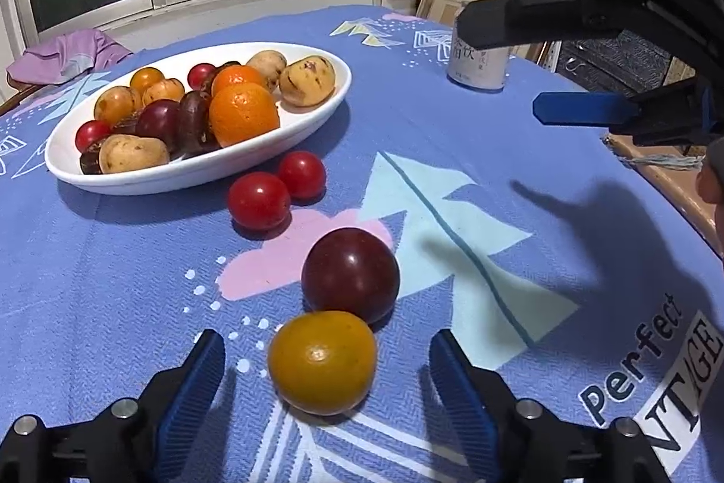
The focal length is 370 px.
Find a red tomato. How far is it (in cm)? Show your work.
Position in the image: (260, 202)
Edges: (227, 201), (290, 201)
Apparent size = 290 − 227 = 63 px
Physical size ≈ 3.2 cm
Distance from the camera = focal length × physical size ÷ apparent size = 370 × 3.2 ÷ 63 = 18.8 cm
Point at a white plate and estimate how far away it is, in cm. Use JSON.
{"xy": [62, 156], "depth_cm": 22.3}
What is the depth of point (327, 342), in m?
0.113
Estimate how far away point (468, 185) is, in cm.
22.0
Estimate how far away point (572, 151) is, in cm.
25.6
